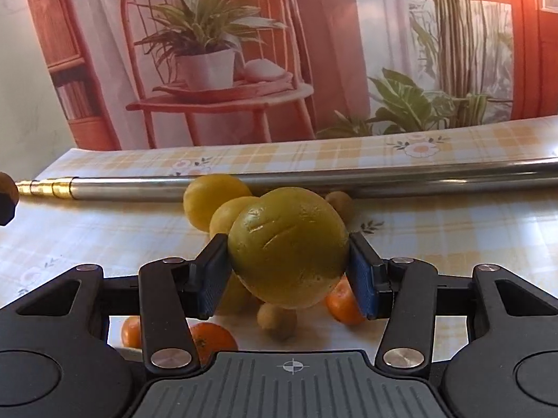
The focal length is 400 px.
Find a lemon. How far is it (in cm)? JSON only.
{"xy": [287, 242], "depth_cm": 12.0}
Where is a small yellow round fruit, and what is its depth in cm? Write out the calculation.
Location: (205, 192)
Endpoints: (186, 217), (234, 177)
Apparent size = √((234 − 186)² + (217 − 177)²) = 62 px
Actual size ≈ 5.6 cm
Depth = focal length × actual size ÷ apparent size = 400 × 5.6 ÷ 62 = 36.1 cm
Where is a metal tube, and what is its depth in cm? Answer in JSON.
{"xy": [501, 176], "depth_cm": 31.2}
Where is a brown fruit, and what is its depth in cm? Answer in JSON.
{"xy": [275, 321], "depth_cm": 23.5}
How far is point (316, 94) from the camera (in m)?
0.789
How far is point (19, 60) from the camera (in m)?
1.080
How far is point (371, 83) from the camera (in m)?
0.744
